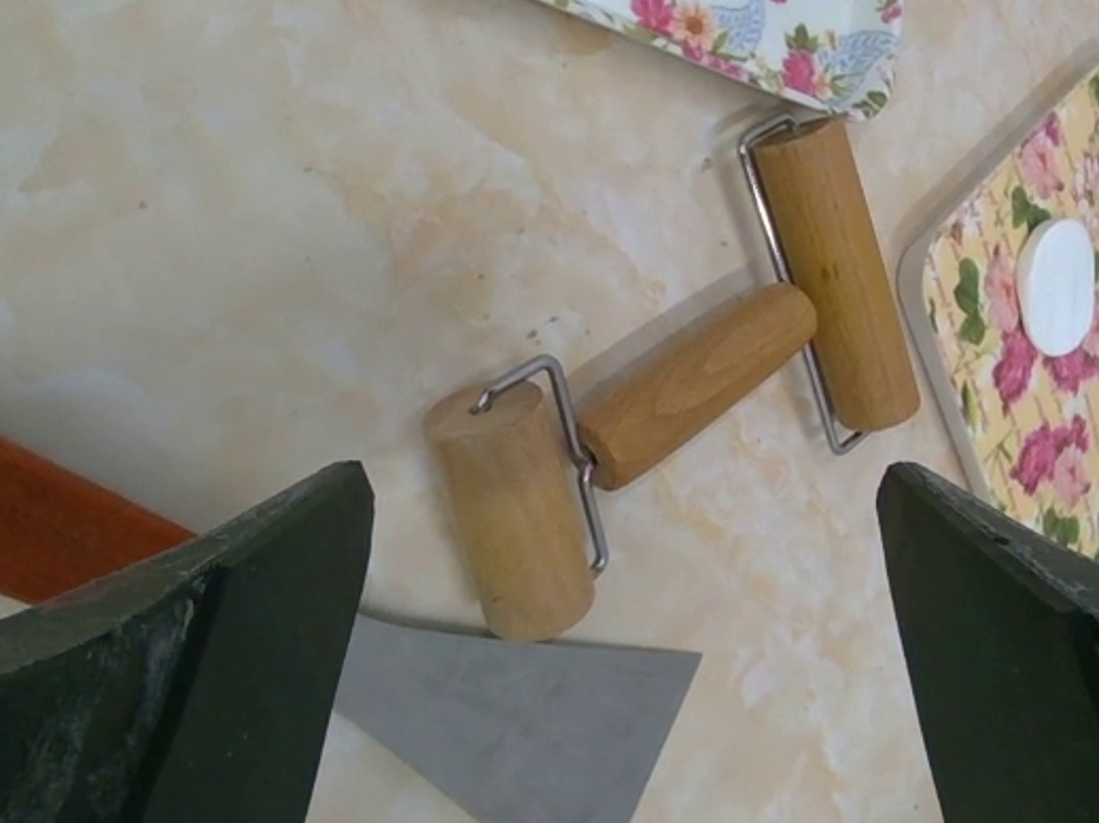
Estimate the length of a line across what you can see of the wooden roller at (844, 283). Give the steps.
Real size: about 10.6 cm
Opposite edges: (794, 129), (890, 424)
Size in pixels = sqrt((890 - 794)^2 + (424 - 129)^2) = 310 px
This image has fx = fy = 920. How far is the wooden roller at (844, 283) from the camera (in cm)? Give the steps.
Distance = focal length * real size / size in pixels = 920 * 10.6 / 310 = 31.5 cm
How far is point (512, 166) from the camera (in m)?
0.249
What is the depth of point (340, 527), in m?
0.132
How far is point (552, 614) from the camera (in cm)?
23.2
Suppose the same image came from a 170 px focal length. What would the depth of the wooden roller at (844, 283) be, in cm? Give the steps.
Distance = focal length * real size / size in pixels = 170 * 10.6 / 310 = 5.8 cm
